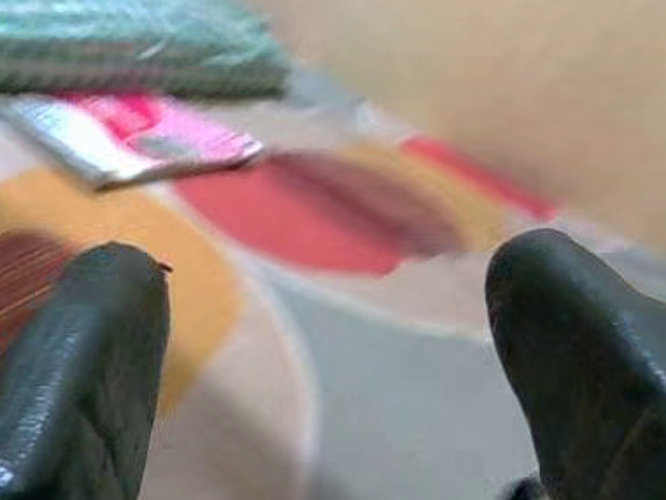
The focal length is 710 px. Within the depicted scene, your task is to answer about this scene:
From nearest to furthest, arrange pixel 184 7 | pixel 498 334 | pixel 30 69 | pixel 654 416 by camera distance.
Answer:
pixel 654 416 → pixel 498 334 → pixel 30 69 → pixel 184 7

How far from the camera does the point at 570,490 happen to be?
84mm

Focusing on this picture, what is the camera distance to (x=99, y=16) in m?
0.837

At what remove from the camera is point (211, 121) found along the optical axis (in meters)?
0.920

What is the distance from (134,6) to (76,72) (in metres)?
0.139

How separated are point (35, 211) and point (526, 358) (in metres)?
0.613

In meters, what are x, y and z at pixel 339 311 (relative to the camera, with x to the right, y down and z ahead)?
(0.005, 0.055, 0.658)

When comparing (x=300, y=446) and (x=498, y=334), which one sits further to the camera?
(x=300, y=446)

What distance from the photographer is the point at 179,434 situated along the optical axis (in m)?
0.540

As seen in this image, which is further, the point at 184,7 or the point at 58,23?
the point at 184,7

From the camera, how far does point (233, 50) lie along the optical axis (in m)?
1.036

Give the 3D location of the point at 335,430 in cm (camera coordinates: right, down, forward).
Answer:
(0.1, 12.9, 51.8)

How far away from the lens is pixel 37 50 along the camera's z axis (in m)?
0.763

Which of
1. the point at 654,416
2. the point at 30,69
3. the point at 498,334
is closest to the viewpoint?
the point at 654,416

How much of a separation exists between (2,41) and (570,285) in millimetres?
769

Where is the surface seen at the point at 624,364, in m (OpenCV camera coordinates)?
(0.029, 0.011, 0.072)

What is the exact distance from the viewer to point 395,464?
511 mm

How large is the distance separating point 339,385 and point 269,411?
6.8 centimetres

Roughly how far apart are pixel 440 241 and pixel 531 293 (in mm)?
801

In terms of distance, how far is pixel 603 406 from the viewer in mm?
75

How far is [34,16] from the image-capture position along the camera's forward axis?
0.762 meters

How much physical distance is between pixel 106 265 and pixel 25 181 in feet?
2.058

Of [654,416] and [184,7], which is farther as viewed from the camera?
[184,7]
